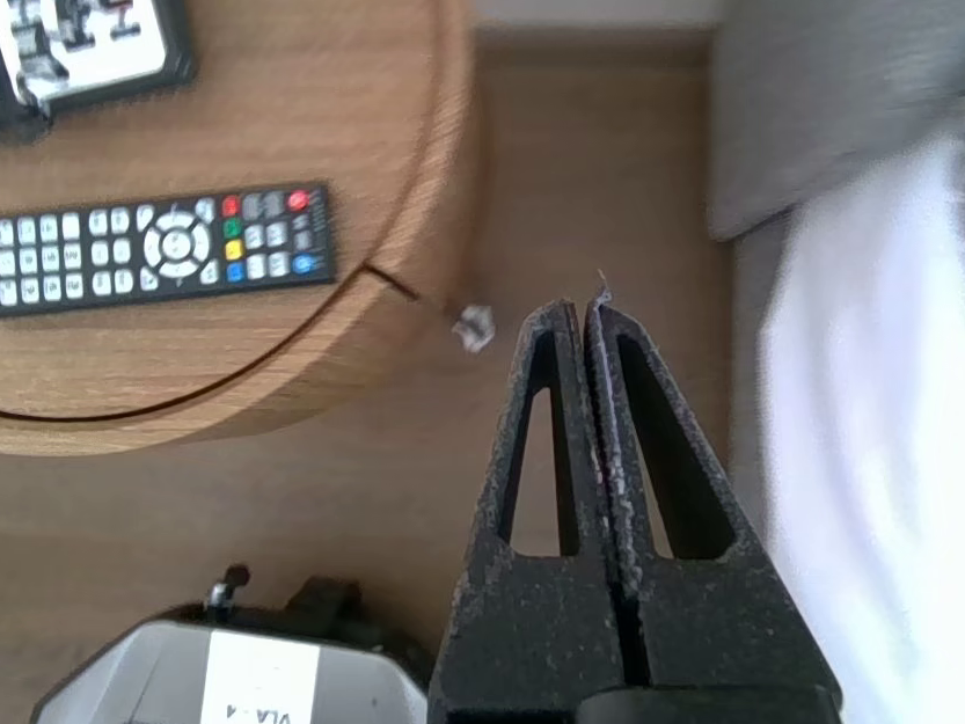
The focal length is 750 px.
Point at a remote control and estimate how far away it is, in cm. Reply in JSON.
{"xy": [221, 243], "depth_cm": 38.5}
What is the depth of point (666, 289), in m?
0.93
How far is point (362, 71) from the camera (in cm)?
39.9
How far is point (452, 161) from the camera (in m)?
0.39
